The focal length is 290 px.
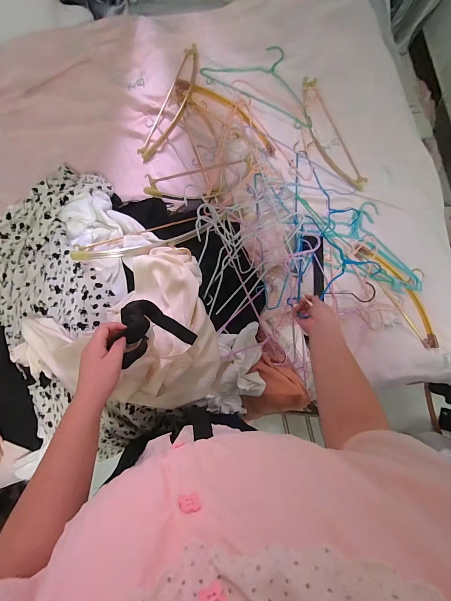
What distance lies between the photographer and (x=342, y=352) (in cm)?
47.7

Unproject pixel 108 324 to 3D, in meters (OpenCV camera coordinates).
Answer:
(-0.174, 0.036, 0.429)

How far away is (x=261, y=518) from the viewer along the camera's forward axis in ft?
0.685

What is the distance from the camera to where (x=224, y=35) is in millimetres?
862

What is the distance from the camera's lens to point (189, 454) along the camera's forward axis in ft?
0.910

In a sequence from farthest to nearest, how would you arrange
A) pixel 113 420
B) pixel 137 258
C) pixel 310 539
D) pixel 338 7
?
pixel 338 7 → pixel 113 420 → pixel 137 258 → pixel 310 539

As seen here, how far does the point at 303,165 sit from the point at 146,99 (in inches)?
20.16

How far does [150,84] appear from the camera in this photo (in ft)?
2.858

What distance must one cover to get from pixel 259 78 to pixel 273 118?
133 mm

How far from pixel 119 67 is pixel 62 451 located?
1.039 m

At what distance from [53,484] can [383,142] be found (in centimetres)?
110.7

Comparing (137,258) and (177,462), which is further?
(137,258)

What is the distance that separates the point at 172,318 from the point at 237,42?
0.878 m

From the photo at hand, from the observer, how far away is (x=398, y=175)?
85.8 centimetres

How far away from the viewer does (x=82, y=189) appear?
748 millimetres

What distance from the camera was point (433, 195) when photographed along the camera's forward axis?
0.861 meters

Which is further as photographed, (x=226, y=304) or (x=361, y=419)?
(x=226, y=304)

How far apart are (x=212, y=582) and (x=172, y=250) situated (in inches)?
22.66

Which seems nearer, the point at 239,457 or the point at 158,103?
the point at 239,457

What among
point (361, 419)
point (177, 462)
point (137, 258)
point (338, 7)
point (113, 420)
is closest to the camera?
point (177, 462)

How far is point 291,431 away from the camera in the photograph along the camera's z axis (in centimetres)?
119.7

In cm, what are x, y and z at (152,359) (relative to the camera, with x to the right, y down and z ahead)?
(-13.9, 11.2, 54.6)

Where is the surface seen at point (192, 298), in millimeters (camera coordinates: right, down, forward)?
(-70, -4, 608)
